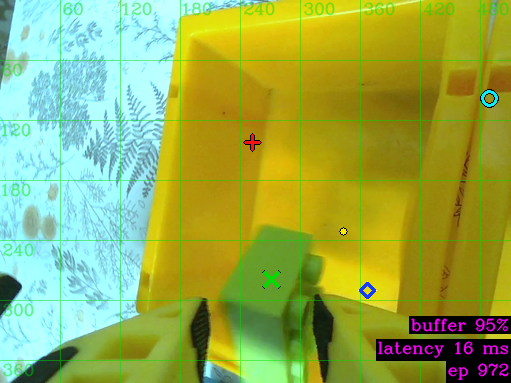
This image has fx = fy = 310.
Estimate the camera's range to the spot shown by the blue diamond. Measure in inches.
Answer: 6.6
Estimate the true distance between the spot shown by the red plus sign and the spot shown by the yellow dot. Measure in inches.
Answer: 2.9
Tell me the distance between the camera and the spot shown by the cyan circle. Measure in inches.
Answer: 3.3
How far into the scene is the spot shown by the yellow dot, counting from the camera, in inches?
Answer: 6.9
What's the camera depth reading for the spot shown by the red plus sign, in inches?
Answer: 7.5
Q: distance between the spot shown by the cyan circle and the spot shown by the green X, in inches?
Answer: 3.0
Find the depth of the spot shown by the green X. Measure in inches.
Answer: 3.4
